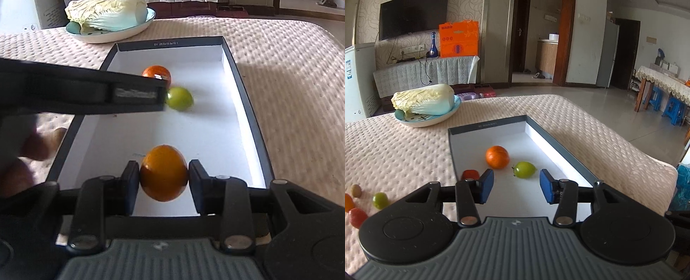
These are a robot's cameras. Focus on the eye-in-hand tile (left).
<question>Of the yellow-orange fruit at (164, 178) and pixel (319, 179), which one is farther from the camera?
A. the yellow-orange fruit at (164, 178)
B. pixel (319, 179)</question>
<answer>B.</answer>
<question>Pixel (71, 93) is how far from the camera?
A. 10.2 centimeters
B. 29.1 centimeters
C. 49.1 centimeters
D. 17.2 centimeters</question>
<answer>A.</answer>
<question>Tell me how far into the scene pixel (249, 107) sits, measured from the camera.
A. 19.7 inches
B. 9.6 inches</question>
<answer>B.</answer>
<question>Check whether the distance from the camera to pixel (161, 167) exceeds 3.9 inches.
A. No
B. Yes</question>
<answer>B.</answer>
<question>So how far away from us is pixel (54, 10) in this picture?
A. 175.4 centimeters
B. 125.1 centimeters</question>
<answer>A.</answer>
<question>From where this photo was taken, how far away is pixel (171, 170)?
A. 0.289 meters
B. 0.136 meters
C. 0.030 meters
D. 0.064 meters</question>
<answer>B.</answer>
